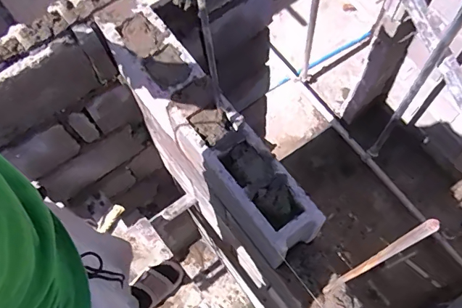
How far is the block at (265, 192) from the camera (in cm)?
93.6
